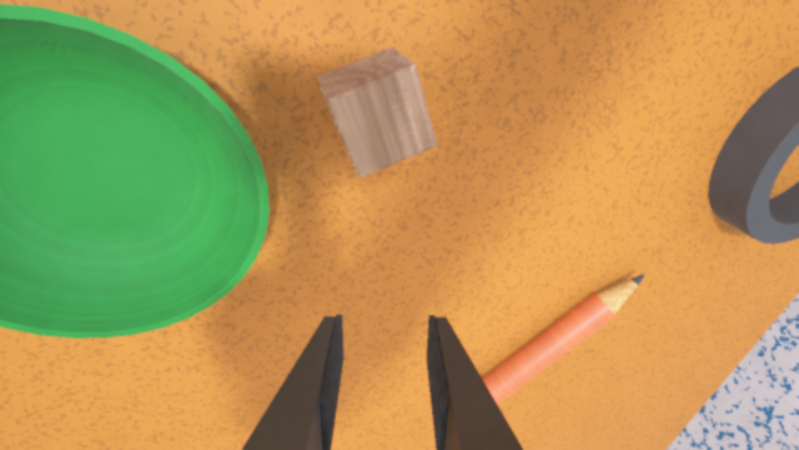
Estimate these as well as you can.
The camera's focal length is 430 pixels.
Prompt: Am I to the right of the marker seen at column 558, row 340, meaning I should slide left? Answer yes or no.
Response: no

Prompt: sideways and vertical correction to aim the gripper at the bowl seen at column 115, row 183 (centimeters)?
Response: The lateral and vertical move bringing the gripper in line with the bowl seen at column 115, row 183 is 9.3 centimeters to the left and 1.9 centimeters up.

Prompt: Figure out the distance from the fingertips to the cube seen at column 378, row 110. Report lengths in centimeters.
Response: From the fingertips, the distance to the cube seen at column 378, row 110 comes to 7.0 centimeters.

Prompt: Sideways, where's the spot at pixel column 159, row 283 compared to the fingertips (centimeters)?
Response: In the left-right direction, the spot at pixel column 159, row 283 is displaced from the claw by 8.6 centimeters to the left.

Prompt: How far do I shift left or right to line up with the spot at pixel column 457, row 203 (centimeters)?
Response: The arm's lateral step to align the jaws with the spot at pixel column 457, row 203 is 3.3 centimeters to the right.

